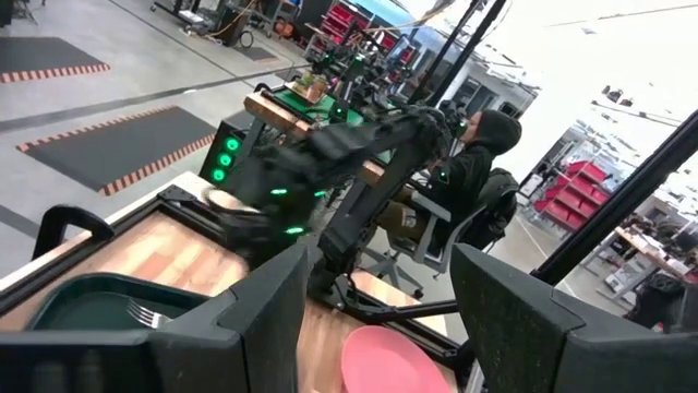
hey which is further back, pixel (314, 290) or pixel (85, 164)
Pixel (85, 164).
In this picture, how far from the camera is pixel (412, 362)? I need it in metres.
0.74 meters.
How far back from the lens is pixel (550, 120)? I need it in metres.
5.01 meters.
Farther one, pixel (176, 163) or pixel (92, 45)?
Pixel (92, 45).
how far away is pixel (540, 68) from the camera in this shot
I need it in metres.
4.95 meters.
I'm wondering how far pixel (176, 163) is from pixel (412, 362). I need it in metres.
2.28 meters.
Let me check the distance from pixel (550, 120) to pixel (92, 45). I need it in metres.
5.54 meters.
